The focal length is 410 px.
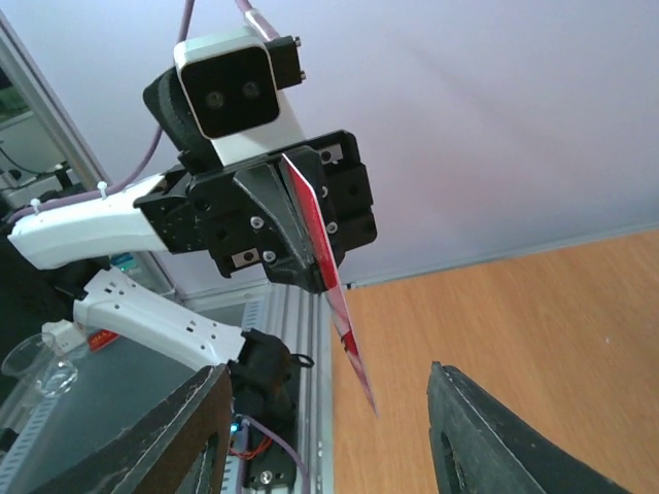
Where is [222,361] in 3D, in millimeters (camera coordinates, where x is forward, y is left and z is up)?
(478, 123, -139)

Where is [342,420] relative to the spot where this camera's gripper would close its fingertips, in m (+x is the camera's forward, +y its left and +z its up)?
(0.467, -0.021, -0.212)

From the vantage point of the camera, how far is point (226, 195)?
21.9 centimetres

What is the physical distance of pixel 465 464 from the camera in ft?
0.235

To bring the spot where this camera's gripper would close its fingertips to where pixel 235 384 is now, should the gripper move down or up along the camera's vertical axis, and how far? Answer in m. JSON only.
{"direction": "down", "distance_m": 0.136}

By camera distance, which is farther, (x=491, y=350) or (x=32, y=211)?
(x=491, y=350)

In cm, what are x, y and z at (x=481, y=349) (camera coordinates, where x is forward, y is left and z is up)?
(59.3, -22.7, -15.5)

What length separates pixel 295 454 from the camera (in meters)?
0.526

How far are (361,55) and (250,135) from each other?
17.19 inches

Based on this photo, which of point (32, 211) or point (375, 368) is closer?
point (32, 211)

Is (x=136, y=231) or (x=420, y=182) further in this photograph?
(x=420, y=182)

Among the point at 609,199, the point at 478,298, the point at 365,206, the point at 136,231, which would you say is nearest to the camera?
the point at 365,206

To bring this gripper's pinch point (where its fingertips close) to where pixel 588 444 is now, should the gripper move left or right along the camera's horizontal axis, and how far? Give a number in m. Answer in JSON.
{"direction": "right", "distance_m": 0.300}

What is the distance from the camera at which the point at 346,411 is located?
0.573 meters

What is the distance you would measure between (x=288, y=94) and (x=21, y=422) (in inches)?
28.69

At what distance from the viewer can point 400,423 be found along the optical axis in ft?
1.762

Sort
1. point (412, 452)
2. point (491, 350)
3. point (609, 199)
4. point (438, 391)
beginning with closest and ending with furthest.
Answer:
point (438, 391) < point (412, 452) < point (491, 350) < point (609, 199)

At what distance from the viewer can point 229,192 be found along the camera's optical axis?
21.8 cm

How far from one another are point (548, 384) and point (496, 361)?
0.069 metres

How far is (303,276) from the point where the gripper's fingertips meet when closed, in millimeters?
79

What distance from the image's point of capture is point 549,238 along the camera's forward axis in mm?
784

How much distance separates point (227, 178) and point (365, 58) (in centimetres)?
45.5

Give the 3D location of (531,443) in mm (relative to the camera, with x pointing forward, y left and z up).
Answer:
(58, -30, -29)

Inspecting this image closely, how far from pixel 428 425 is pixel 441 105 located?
0.468m

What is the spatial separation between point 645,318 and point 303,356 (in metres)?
0.501

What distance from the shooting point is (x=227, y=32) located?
0.616 ft

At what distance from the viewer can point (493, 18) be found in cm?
55.7
